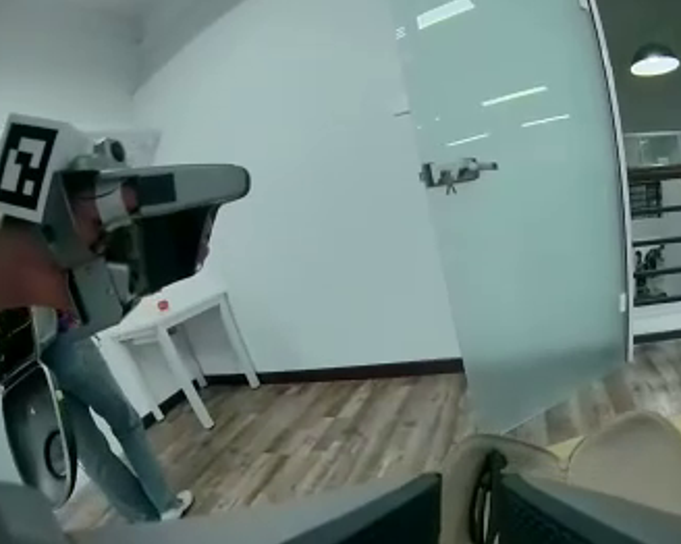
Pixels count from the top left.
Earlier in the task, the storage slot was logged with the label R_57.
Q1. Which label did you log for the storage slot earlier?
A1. R_57

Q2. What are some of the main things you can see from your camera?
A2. Glass door, white table, wood-look floor, person's legs, gripper device, hanging lamp

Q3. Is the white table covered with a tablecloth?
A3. No, the white table has no tablecloth on it.

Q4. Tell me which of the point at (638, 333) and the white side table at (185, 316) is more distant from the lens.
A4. I think the white side table at (185, 316).

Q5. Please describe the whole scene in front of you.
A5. It is a room with pale walls and a wood-look floor, with a frosted glass door on the right and a white table by the wall. On the left, a person in jeans stands partly hidden behind a grey gripper-like device with a black-and-white square marker. Beyond the door, a hanging lamp and some dark horizontal bars can be seen.

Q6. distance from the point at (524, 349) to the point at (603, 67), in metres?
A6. My estimate is 1.26 m.

